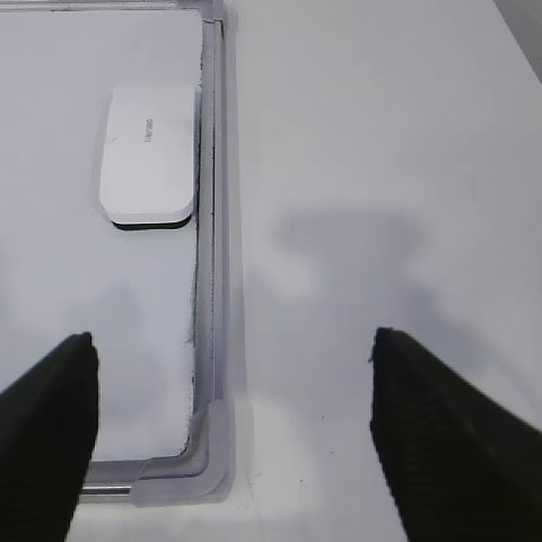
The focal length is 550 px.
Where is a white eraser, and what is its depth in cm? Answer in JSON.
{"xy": [149, 151], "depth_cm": 39.0}
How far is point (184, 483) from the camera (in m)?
0.276
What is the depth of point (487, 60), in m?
0.495
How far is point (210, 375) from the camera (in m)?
0.314
